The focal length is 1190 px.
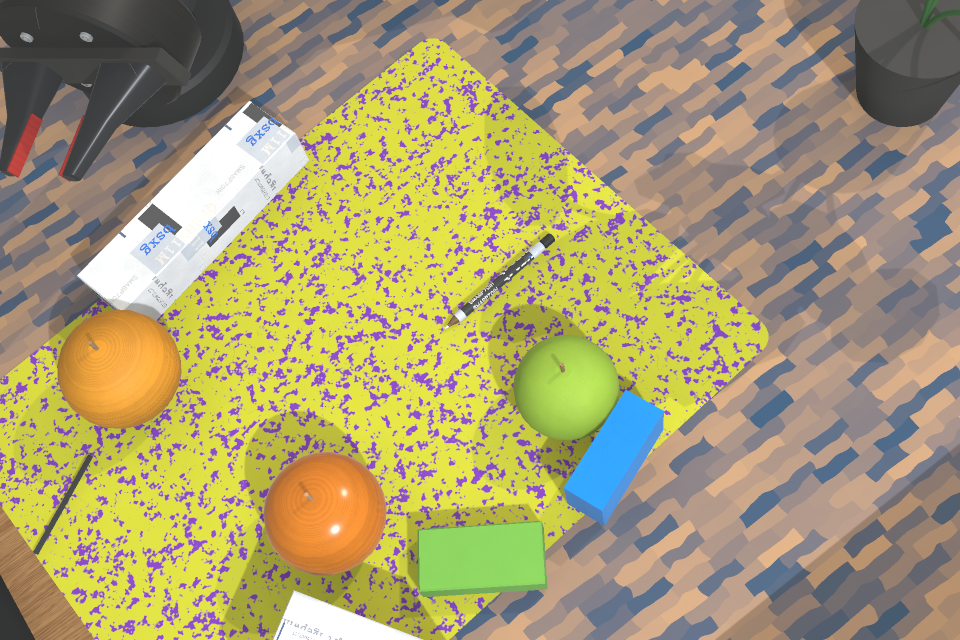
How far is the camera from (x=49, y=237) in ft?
2.88

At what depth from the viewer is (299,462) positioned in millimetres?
721

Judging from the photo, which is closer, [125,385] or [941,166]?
[125,385]

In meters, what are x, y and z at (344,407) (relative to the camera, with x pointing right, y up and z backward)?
(-0.091, -0.058, -0.794)

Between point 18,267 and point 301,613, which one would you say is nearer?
point 301,613

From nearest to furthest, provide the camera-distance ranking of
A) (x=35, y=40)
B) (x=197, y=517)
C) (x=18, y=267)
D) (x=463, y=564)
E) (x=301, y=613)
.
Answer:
(x=35, y=40)
(x=301, y=613)
(x=463, y=564)
(x=197, y=517)
(x=18, y=267)

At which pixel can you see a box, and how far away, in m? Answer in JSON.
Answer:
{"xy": [196, 214], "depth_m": 0.823}

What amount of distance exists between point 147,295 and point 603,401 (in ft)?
1.06

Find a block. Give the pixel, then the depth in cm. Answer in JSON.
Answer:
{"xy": [481, 559], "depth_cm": 72.2}

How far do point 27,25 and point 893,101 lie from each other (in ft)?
1.83

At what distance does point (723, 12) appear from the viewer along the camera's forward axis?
88.0 centimetres

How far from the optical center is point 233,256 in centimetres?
85.1

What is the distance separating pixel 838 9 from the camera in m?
0.87

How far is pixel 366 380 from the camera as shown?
2.624ft

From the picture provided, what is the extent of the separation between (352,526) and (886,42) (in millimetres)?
455

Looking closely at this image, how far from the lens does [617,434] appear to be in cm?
72.3

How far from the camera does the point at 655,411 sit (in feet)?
2.38

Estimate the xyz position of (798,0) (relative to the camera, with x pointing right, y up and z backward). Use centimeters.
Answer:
(23.5, 23.5, -87.6)
